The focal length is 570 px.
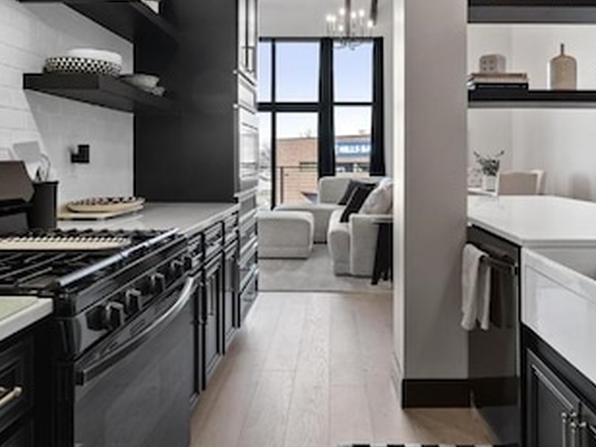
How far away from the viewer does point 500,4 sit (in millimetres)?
2653

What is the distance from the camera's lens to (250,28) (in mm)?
4091

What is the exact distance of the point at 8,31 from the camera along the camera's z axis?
2.22 meters

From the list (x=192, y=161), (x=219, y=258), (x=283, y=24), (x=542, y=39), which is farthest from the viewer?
(x=283, y=24)

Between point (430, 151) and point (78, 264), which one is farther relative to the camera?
point (430, 151)

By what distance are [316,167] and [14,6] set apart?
8.01m

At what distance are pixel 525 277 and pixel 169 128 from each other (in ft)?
8.04

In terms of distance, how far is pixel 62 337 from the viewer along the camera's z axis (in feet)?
3.91

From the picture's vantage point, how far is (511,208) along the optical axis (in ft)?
10.5

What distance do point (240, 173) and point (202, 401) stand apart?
1.50 metres

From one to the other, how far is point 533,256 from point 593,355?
0.53 m

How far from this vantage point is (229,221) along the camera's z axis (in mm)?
3354

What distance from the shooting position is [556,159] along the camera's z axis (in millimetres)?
8046

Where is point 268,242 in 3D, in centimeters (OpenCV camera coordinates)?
(-33, 19, 662)

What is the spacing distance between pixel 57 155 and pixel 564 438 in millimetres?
2318

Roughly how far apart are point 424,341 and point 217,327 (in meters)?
1.07

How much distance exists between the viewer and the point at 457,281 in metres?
2.76

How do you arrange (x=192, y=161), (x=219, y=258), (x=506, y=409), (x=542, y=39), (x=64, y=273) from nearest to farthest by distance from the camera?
(x=64, y=273), (x=506, y=409), (x=219, y=258), (x=192, y=161), (x=542, y=39)

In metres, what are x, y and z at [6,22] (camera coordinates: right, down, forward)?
(-1.12, -0.78, 2.20)

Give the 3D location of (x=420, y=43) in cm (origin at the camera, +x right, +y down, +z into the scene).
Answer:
(59, -87, 263)

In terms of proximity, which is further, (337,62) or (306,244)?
(337,62)

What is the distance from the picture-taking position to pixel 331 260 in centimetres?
633

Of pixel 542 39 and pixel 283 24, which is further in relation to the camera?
pixel 283 24
